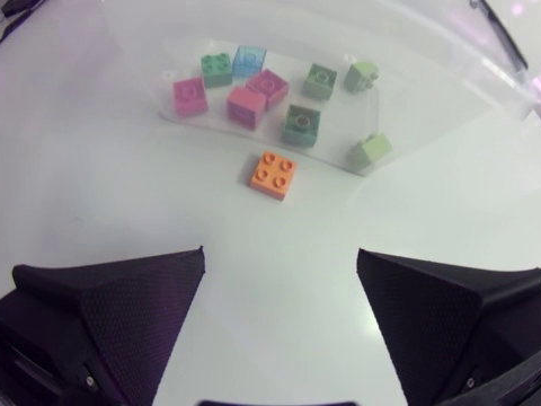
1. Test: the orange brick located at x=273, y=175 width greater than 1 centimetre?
Yes
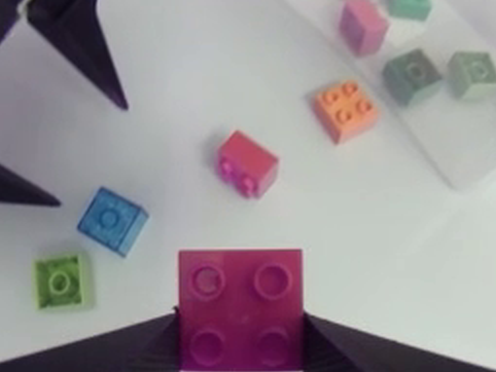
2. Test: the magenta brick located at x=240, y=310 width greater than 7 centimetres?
No
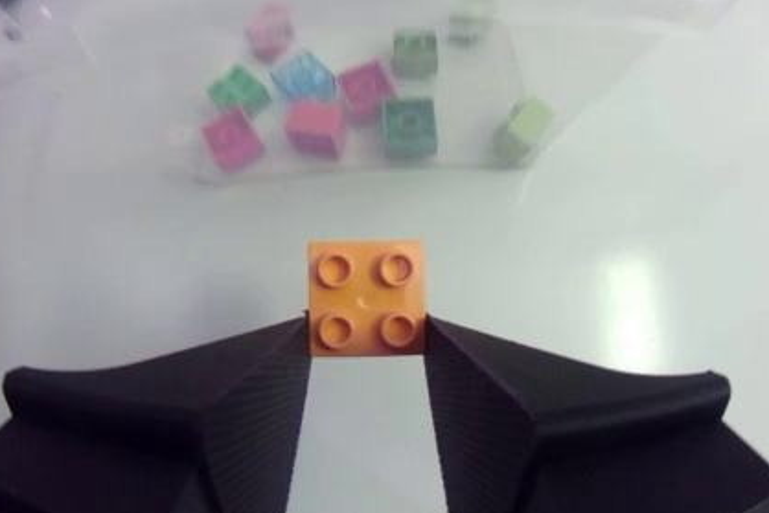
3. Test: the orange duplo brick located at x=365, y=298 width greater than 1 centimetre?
Yes
